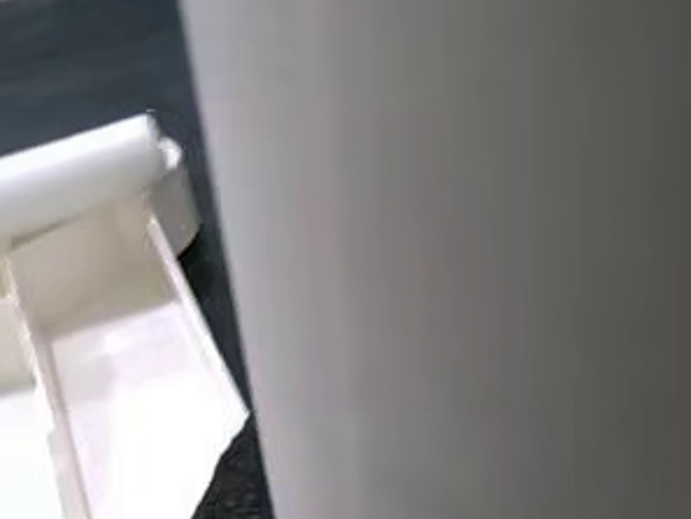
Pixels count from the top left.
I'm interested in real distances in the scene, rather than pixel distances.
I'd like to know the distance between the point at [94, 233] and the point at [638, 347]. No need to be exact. 31 centimeters.
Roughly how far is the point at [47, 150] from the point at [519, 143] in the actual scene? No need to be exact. 32 centimeters.
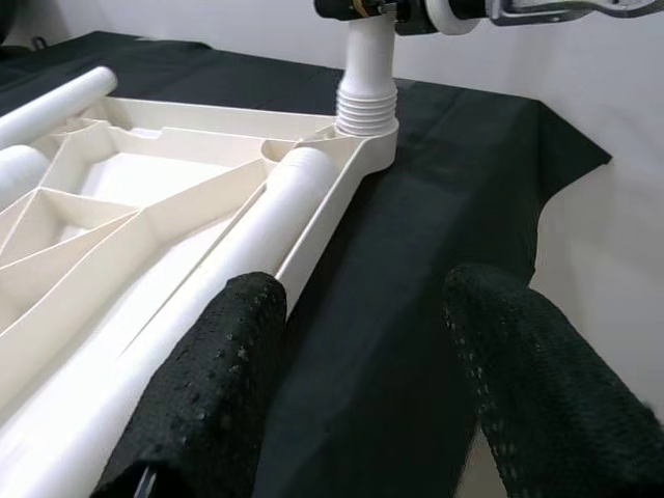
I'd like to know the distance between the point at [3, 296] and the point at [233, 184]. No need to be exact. 16 centimeters.
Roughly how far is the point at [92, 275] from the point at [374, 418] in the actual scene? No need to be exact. 19 centimeters.
